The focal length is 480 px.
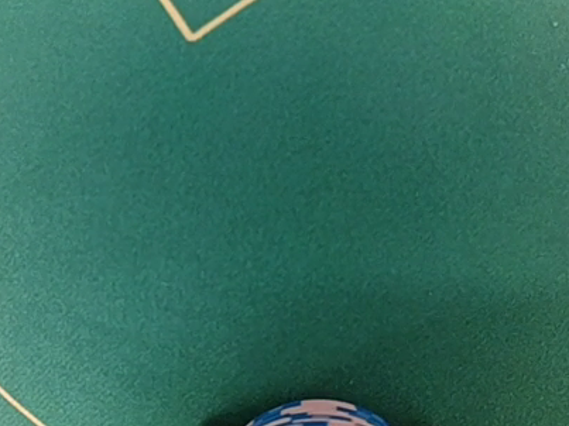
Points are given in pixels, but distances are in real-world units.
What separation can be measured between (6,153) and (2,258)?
0.077 feet

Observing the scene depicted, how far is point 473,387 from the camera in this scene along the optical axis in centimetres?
9.0

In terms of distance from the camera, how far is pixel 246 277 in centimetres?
9.2

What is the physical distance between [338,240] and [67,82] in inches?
2.55

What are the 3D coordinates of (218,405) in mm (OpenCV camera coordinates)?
(-14, 40, 94)

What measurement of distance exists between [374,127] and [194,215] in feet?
0.125

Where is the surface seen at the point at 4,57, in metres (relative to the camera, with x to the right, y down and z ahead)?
(-0.064, -0.035, 0.093)

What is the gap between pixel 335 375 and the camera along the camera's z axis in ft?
0.301

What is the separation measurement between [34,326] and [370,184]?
0.258 ft

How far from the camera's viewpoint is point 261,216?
0.091m

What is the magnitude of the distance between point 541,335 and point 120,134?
9.5 cm

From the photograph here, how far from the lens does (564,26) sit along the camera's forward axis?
0.084 meters

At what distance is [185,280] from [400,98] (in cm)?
5.4

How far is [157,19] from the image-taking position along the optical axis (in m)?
0.090

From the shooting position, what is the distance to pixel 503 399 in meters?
0.090

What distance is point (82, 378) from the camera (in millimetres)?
96

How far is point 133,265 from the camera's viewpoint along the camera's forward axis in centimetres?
9.3

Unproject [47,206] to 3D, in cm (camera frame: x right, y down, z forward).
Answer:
(-5.0, -0.1, 9.4)
